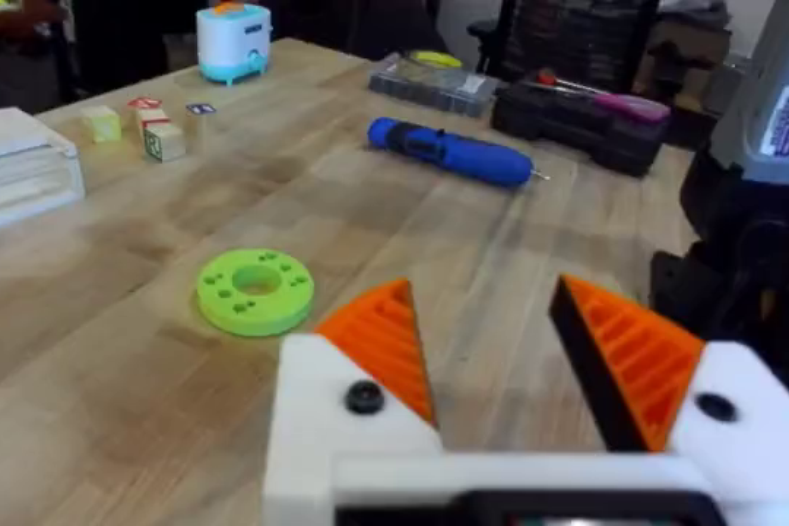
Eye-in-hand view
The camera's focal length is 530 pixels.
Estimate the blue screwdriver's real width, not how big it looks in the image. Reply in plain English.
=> roughly 0.041 metres
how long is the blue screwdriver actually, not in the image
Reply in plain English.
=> Estimated 0.235 metres.
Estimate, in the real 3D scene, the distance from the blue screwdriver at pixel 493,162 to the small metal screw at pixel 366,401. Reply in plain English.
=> Roughly 0.557 metres in a straight line.
